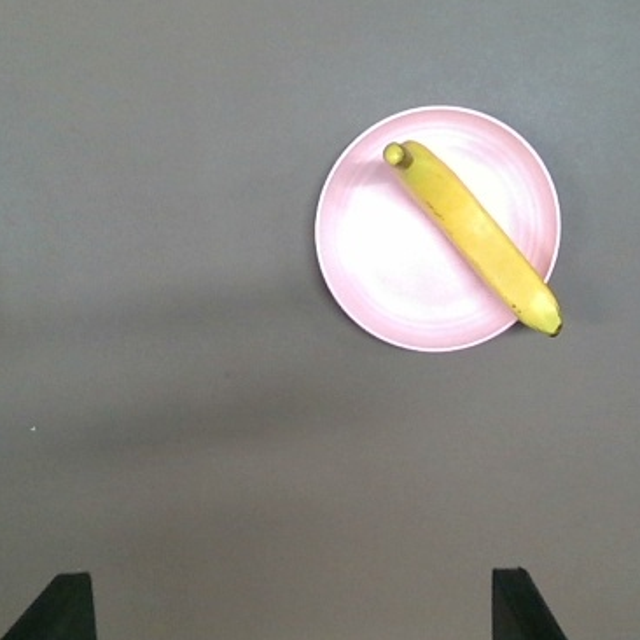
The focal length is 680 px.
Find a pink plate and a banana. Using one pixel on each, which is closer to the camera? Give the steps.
Pink plate: at (394, 271), depth ≈ 56.8 cm
Banana: at (429, 179), depth ≈ 50.2 cm
Compare the depths: 50.2 < 56.8
Closer: banana
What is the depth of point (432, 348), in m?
0.567
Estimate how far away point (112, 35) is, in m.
0.549
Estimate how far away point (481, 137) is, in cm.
53.8
